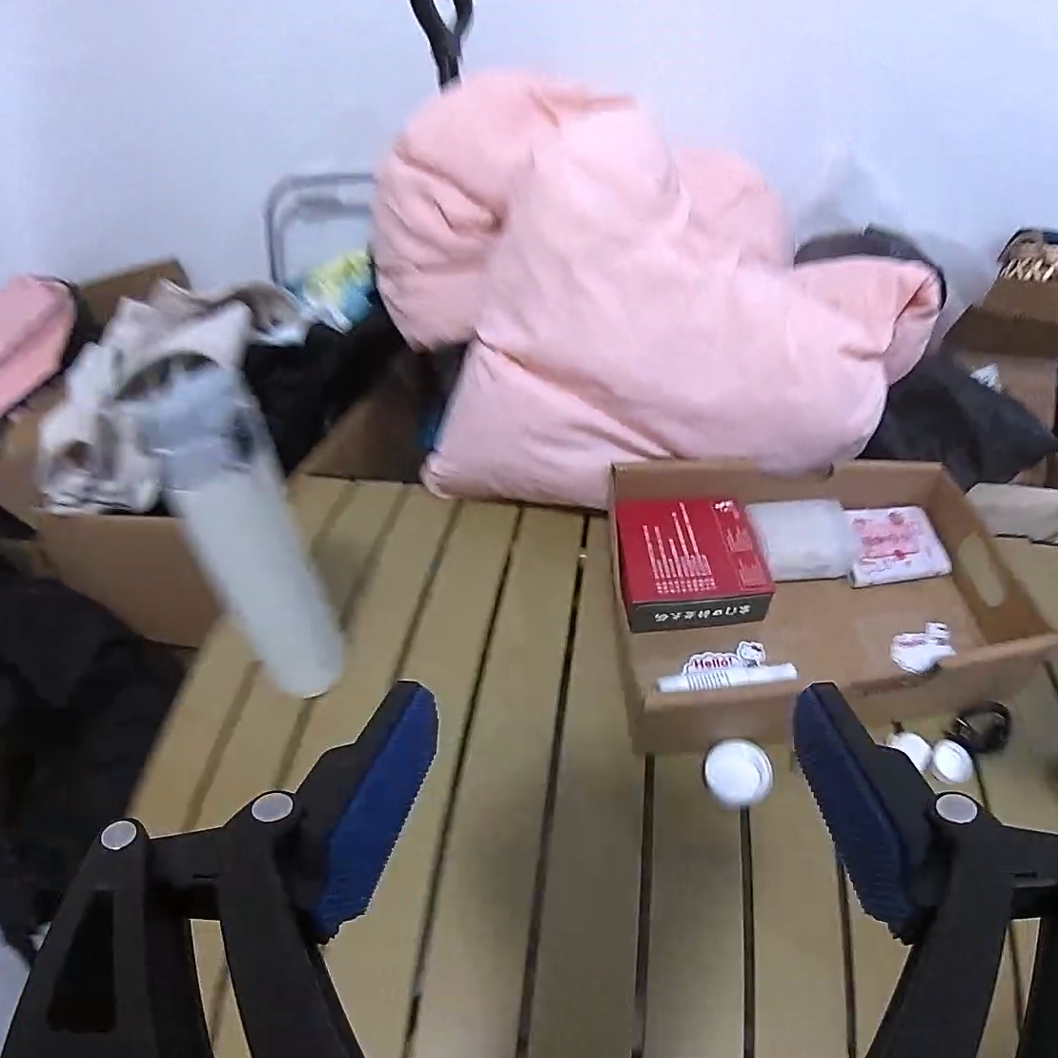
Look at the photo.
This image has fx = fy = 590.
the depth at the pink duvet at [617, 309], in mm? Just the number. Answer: 412
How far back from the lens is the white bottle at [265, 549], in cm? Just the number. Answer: 28.1
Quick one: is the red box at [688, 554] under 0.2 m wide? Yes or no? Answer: yes
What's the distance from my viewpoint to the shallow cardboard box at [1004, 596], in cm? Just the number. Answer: 39.0
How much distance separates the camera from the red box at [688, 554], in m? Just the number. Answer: 0.423
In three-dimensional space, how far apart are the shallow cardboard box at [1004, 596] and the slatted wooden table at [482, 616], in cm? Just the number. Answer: 40.8
